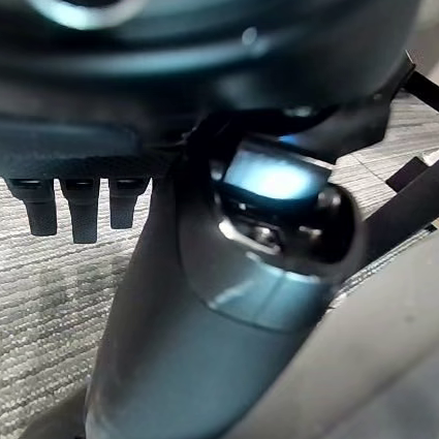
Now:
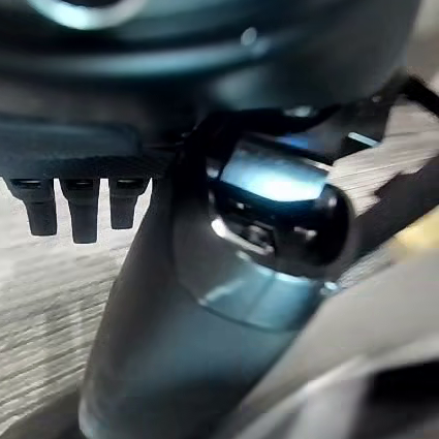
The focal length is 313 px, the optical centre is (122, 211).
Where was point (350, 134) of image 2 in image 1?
on the gripper
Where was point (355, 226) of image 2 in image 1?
on the gripper
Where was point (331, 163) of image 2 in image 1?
on the gripper
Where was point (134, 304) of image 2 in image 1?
on the gripper
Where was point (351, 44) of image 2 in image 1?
on the gripper
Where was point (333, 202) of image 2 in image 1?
on the gripper
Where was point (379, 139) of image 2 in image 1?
on the gripper
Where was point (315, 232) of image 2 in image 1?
on the gripper
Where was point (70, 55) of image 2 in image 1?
on the gripper
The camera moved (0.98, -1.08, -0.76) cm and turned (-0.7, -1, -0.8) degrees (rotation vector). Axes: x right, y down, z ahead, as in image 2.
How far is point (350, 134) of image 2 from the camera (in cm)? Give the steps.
In image 1: it moves with the camera, so can't triangulate
Estimated depth ~ 6.2 cm
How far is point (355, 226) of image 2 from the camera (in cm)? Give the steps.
In image 1: it moves with the camera, so can't triangulate
Estimated depth ~ 5.7 cm
